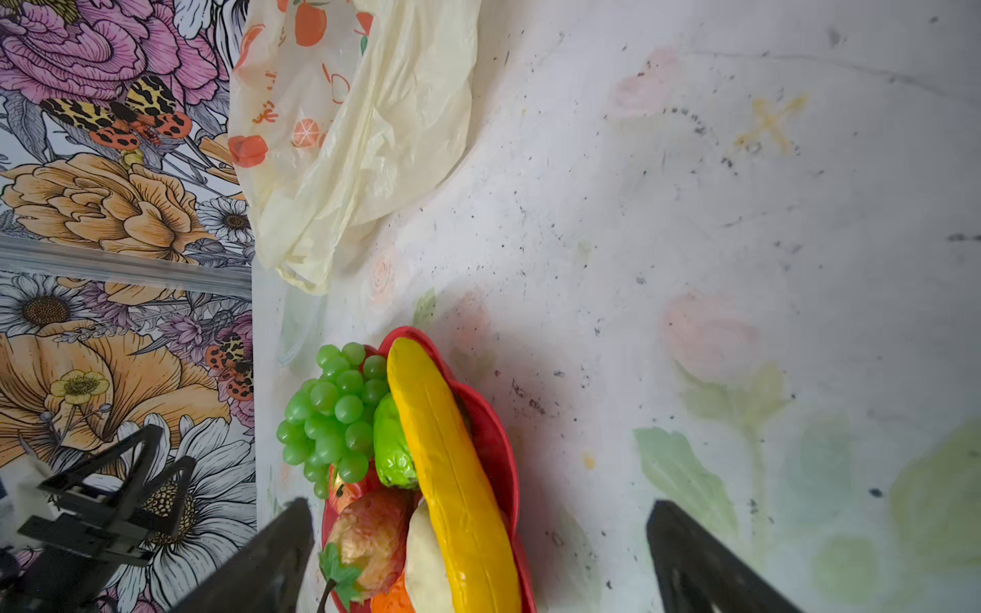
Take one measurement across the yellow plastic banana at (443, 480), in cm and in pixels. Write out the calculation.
Actual size: about 3.1 cm
Opposite edges: (420, 487), (482, 469)
Size in pixels = sqrt((482 - 420)^2 + (487 - 469)^2) = 65 px
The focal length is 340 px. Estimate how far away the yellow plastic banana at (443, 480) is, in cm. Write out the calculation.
Distance from the camera = focal length * actual size / size in pixels = 340 * 3.1 / 65 = 16.2 cm
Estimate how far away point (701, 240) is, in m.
0.164
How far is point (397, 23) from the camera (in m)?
0.210
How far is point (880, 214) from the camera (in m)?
0.125
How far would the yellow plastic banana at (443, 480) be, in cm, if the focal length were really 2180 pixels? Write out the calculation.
Distance from the camera = focal length * actual size / size in pixels = 2180 * 3.1 / 65 = 104.0 cm
